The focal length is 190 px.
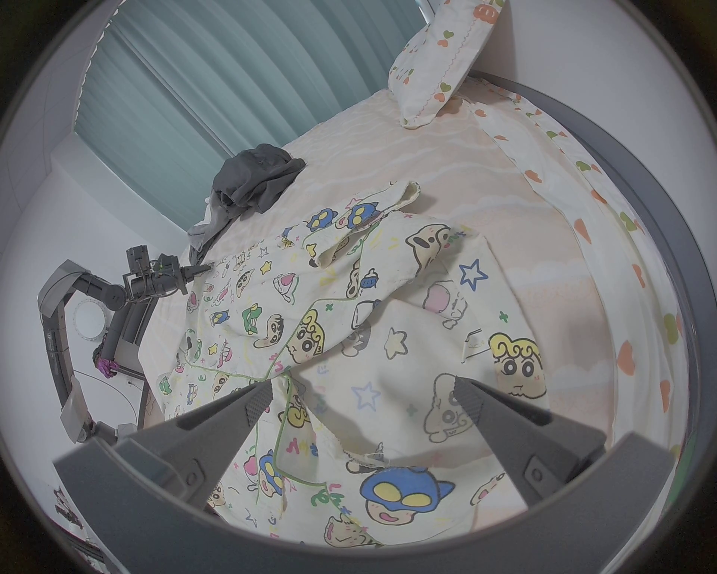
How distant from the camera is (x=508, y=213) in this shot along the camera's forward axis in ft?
0.47

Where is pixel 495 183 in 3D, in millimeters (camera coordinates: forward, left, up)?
(166, -148, 111)

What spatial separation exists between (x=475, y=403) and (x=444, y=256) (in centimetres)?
12.1

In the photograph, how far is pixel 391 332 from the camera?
14.1 centimetres

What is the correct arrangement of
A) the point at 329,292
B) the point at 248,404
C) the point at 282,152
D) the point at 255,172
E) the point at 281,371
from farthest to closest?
the point at 282,152 > the point at 255,172 > the point at 329,292 > the point at 281,371 > the point at 248,404

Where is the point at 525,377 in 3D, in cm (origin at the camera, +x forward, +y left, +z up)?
(9.1, -10.5, -5.7)

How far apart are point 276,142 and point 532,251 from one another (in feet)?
5.59

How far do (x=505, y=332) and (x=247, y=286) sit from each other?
12.93 inches

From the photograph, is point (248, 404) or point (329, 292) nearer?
point (248, 404)

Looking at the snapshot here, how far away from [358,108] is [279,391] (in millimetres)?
999

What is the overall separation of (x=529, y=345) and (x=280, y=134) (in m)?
1.72

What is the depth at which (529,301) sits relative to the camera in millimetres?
109

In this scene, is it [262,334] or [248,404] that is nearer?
[248,404]

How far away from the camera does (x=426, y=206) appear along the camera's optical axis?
19.8cm

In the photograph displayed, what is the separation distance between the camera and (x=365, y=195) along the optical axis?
219mm

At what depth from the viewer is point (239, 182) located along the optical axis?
0.40 meters

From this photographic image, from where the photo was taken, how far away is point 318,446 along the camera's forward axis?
0.371 ft

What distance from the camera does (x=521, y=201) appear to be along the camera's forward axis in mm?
141

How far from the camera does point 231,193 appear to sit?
42.7cm

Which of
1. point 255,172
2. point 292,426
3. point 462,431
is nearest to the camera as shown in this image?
point 462,431

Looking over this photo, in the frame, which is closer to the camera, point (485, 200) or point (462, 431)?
point (462, 431)

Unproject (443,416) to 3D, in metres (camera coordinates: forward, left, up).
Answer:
(0.103, -0.054, -0.082)

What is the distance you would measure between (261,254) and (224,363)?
183 mm
